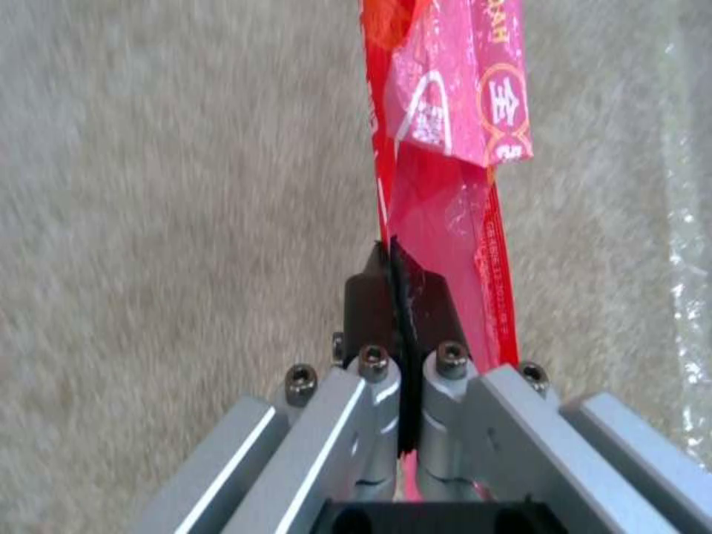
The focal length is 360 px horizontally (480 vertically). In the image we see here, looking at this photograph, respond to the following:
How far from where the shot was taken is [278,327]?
0.662ft

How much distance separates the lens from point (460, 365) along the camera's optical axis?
0.090 m

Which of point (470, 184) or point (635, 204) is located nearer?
point (470, 184)

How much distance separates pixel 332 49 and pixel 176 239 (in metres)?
0.139

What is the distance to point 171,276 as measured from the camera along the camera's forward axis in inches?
7.48

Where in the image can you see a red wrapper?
(446, 148)

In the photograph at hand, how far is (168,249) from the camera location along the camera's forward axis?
0.192 meters

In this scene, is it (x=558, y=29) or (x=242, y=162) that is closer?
(x=242, y=162)

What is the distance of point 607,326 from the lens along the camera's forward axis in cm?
27.7

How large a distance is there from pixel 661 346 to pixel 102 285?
0.391m

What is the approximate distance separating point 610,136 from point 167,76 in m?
0.351

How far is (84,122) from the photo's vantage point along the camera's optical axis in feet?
0.624

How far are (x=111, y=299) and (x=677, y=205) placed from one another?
444 mm

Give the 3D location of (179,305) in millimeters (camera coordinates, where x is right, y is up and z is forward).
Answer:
(-93, -15, 189)

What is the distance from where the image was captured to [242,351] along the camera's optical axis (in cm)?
19.4

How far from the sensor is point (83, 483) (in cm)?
16.3

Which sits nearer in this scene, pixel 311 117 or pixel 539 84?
pixel 311 117

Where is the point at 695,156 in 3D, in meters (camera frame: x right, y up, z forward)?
(0.326, 0.079, 0.348)
